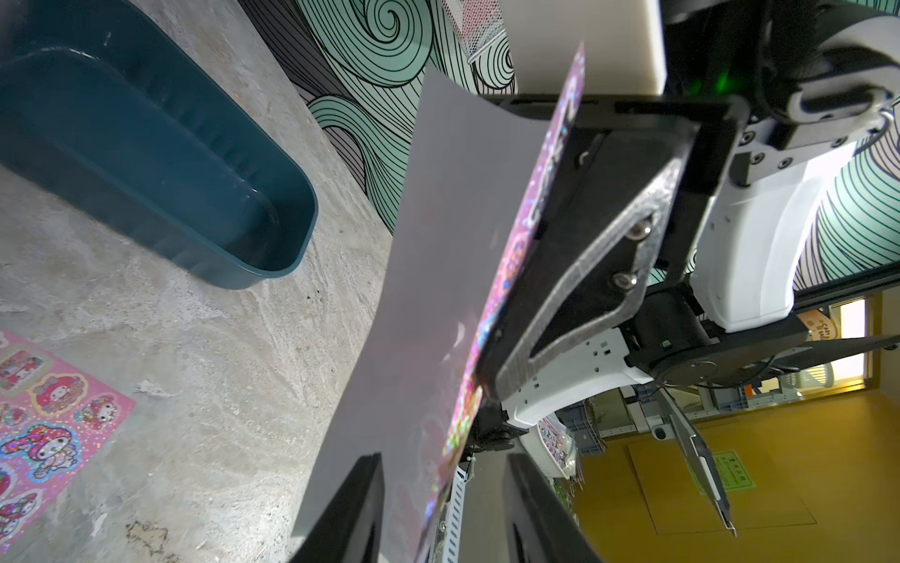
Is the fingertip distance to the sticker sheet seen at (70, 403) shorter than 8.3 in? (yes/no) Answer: No
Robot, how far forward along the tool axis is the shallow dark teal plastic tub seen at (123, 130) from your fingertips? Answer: 25.4 cm
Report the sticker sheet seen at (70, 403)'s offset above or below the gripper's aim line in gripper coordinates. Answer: Down by 6.7 cm
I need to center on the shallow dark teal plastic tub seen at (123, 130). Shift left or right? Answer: Left
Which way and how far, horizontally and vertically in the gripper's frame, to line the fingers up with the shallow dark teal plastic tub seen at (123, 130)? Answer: Left by 29.1 cm; up by 7.8 cm
